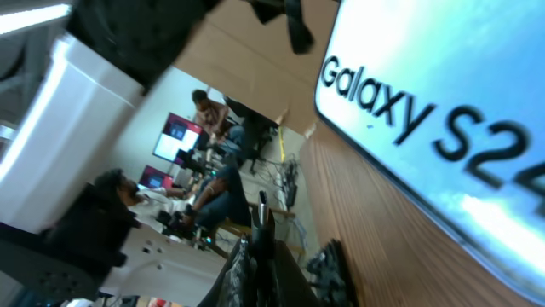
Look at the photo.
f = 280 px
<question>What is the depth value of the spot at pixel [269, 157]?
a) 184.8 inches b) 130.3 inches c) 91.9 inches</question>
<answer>b)</answer>
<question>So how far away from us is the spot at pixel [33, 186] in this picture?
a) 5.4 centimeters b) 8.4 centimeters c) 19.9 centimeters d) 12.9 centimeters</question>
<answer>c)</answer>
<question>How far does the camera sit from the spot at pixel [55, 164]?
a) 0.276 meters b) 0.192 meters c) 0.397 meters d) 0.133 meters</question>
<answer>b)</answer>
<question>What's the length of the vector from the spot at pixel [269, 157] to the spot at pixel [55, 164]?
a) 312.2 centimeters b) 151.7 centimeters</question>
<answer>a)</answer>
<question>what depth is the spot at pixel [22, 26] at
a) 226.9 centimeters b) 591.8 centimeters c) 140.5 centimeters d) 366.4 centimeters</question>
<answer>a)</answer>
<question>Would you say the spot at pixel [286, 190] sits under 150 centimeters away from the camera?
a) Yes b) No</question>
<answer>b)</answer>
